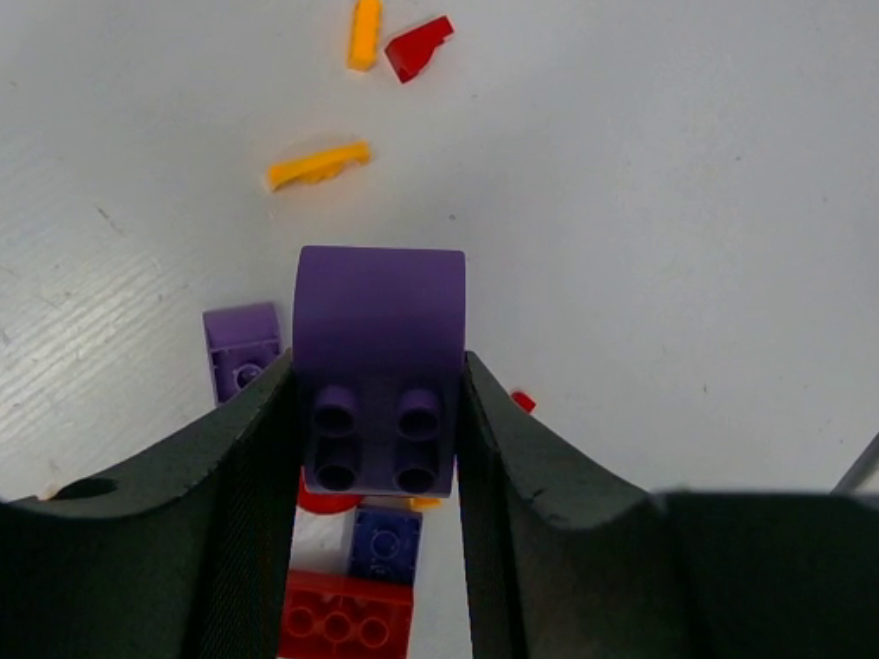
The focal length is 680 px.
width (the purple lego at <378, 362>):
3.0 cm
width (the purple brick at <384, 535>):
3.1 cm
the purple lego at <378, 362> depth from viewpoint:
12.3 cm
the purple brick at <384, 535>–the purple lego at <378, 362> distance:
22.1 cm
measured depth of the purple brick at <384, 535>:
31.8 cm
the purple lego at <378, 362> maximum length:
4.9 cm
